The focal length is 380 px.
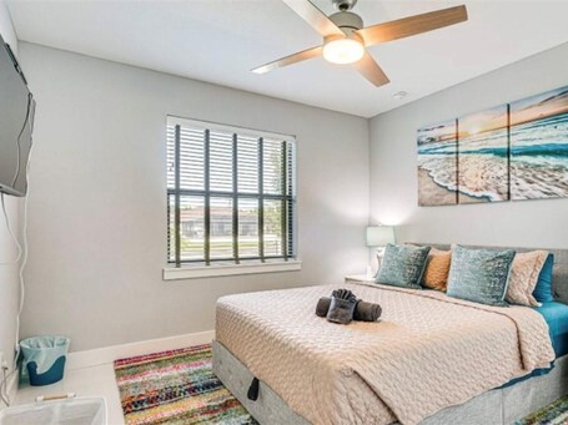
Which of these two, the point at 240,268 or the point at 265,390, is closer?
the point at 265,390

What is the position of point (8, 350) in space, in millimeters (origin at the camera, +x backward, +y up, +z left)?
(-2735, -927, 1828)

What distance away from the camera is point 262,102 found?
167 inches

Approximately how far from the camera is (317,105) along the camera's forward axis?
452 centimetres

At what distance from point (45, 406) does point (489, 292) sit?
2727mm

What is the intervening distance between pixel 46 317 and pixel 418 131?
3.95 metres

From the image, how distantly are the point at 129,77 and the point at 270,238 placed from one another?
2103 millimetres

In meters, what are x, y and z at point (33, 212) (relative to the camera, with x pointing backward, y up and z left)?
(-3.24, 0.00, 1.98)

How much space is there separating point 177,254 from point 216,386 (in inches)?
56.5

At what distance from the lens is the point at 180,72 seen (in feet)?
12.2

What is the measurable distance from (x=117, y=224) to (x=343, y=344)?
2.53 meters

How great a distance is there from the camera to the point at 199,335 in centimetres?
383

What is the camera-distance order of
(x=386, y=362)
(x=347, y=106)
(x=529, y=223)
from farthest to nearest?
1. (x=347, y=106)
2. (x=529, y=223)
3. (x=386, y=362)

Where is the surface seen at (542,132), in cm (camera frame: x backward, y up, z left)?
(-293, 66, -214)

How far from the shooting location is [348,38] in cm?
208

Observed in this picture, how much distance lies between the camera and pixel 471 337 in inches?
76.4

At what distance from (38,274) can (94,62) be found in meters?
1.84

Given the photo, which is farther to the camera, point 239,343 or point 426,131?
point 426,131

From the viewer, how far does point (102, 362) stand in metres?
3.41

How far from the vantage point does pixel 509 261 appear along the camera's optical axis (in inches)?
101

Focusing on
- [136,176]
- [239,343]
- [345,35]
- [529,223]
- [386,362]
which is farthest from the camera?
[136,176]

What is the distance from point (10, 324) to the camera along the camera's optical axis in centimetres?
286

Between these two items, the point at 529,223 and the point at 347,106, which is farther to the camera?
the point at 347,106
